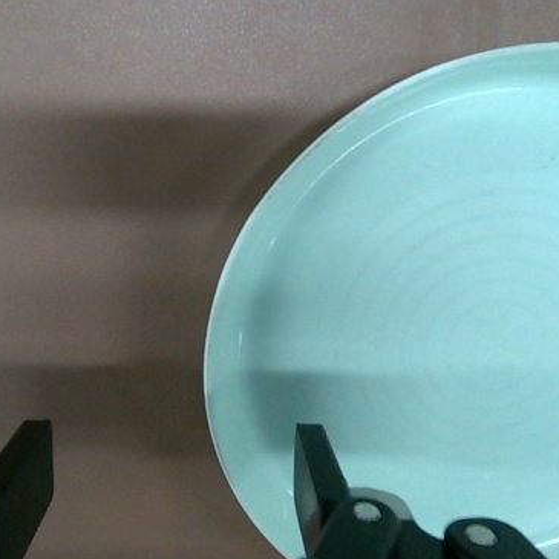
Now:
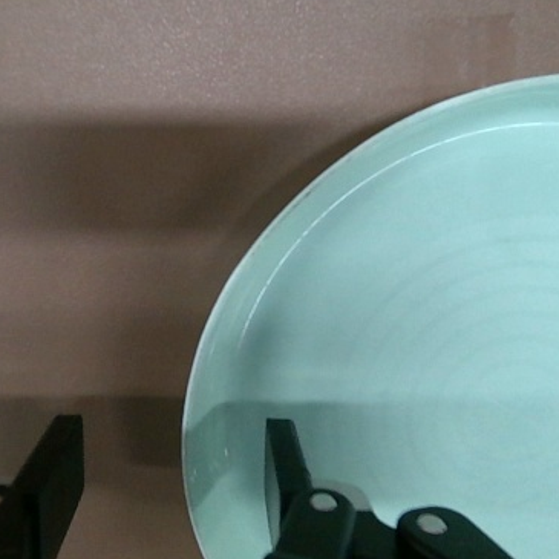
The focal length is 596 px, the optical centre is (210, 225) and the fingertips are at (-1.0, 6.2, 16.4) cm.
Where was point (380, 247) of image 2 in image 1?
[373, 203]
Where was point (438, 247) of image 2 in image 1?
[430, 198]
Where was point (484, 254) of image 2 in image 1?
[471, 205]
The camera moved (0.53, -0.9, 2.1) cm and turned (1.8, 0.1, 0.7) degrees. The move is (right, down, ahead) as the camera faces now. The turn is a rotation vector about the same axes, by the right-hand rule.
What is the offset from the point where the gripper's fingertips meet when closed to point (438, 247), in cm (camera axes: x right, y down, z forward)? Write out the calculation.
Match in image 1: (430, 198)
Lens distortion: small
Corrected for the turn = (430, 198) rotated by (-1.8, -0.1, -0.7) degrees = (428, 214)
Disparity in y = 214 − 247 = -33 px
Pixels from centre = 214 − 225 = -11 px
Depth = (focal length × move down − pixels from centre × move ahead) ÷ disparity = (596 × (-0.9) − (-11) × 2.1) ÷ (-33) = (-536.4 − (-23.1)) ÷ (-33) = -513.3 ÷ (-33) = 15.6 cm
Right of the camera = (x − centre x) × depth ÷ focal length = (438 − 210) × 15.6 ÷ 596 = 6.0 cm
Down from the camera = (y − centre y) × depth ÷ focal length = (247 − 225) × 15.6 ÷ 596 = 0.6 cm
From the fingertips = (right, down, depth) − fingertips = (6.0, 0.6, 15.6) − (-1.0, 6.2, 16.4) = (7.0, -5.6, -0.8) cm
Between the fingers? no
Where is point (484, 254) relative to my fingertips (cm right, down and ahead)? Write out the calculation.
Match in image 1: (471, 205)
Lens distortion: small
Corrected for the turn = (471, 205) rotated by (-1.8, -0.1, -0.7) degrees = (469, 221)
Disparity in y = 221 − 254 = -33 px
Pixels from centre = 221 − 225 = -4 px
Depth = (focal length × move down − pixels from centre × move ahead) ÷ disparity = (596 × (-0.9) − (-4) × 2.1) ÷ (-33) = (-536.4 − (-8.4)) ÷ (-33) = -528 ÷ (-33) = 16.0 cm
Right of the camera = (x − centre x) × depth ÷ focal length = (484 − 210) × 16.0 ÷ 596 = 7.4 cm
Down from the camera = (y − centre y) × depth ÷ focal length = (254 − 225) × 16.0 ÷ 596 = 0.8 cm
From the fingertips = (right, down, depth) − fingertips = (7.4, 0.8, 16.0) − (-1.0, 6.2, 16.4) = (8.4, -5.4, -0.4) cm
Between the fingers? no
